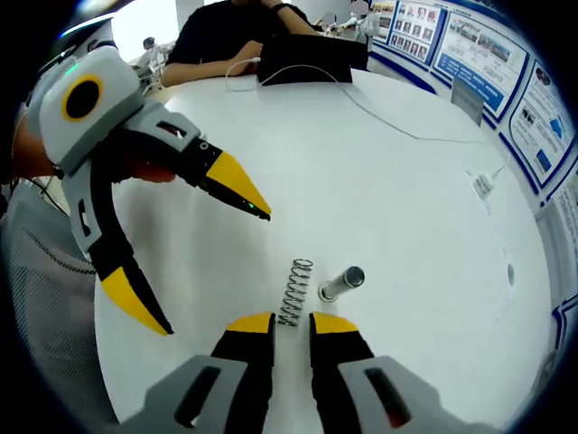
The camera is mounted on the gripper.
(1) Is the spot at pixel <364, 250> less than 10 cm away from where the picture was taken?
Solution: no
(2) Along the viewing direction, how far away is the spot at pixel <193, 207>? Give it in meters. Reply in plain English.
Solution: The distance between the lens and the spot at pixel <193, 207> is 0.171 m.
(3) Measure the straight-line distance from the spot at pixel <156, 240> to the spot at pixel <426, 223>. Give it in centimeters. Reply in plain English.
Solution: Straight-line distance, the spot at pixel <156, 240> to the spot at pixel <426, 223>: 28.6 cm.
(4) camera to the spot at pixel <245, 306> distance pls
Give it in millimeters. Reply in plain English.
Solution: From the lens, the spot at pixel <245, 306> is about 132 mm away.
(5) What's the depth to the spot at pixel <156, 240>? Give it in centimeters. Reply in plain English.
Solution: The estimated depth of the spot at pixel <156, 240> from the camera is 15.1 cm.
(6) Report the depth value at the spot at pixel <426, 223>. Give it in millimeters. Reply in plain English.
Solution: The spot at pixel <426, 223> lies at roughly 179 mm from the camera.
